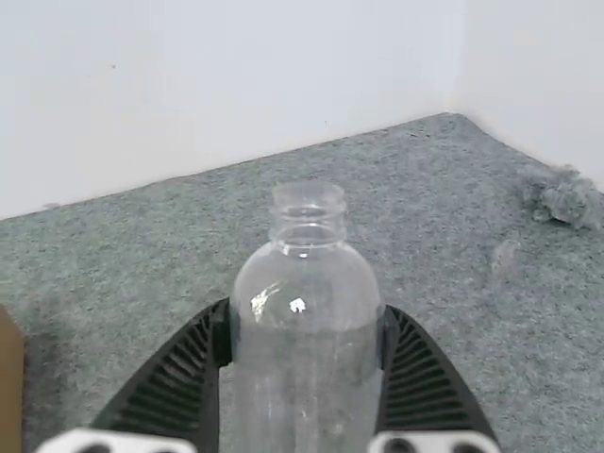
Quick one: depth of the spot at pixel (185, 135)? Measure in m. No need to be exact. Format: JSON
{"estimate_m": 0.43}

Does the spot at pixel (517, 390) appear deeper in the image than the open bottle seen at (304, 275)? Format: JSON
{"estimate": true}

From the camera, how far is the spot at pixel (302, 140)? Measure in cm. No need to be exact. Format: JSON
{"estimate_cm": 49}

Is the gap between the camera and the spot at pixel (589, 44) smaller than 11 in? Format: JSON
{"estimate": false}

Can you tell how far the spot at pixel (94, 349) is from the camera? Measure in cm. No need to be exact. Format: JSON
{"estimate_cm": 29}

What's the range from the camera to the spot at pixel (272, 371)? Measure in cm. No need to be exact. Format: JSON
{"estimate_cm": 12}

